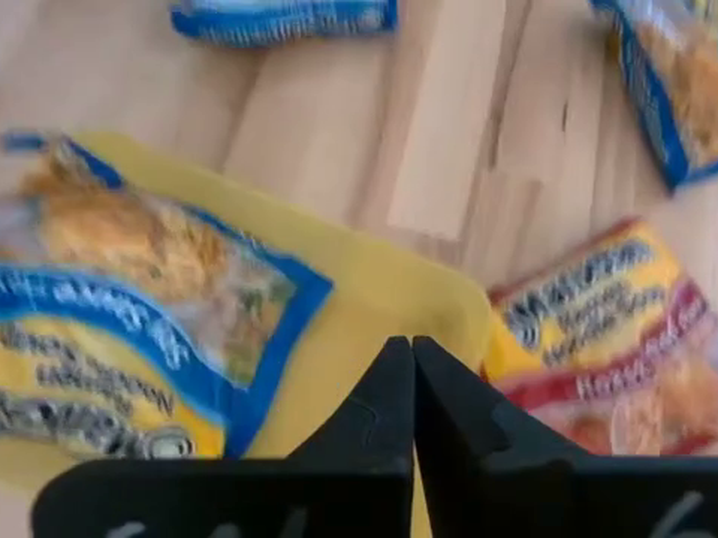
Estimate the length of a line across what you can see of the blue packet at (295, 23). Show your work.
Real size: about 13.2 cm
Endpoints: (172, 23), (395, 23)
Size in the image = 395 - 172 = 223 px
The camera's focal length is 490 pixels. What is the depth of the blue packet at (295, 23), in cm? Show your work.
Depth = focal length * real size / size in the image = 490 * 13.2 / 223 = 29.0 cm
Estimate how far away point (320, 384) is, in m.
0.24
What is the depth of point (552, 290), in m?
0.26
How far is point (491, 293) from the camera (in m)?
0.26
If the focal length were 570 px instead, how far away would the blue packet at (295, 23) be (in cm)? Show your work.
Depth = focal length * real size / size in the image = 570 * 13.2 / 223 = 33.7 cm
